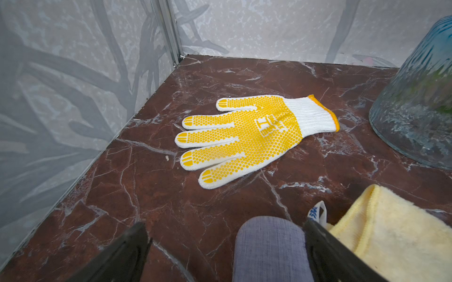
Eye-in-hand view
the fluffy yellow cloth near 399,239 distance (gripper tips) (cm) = 13.6
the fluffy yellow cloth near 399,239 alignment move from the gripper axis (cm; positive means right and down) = 13.2, 2.9
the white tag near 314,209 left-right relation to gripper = right
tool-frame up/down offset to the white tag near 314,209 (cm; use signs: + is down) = 2.6
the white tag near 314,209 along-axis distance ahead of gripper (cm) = 3.6
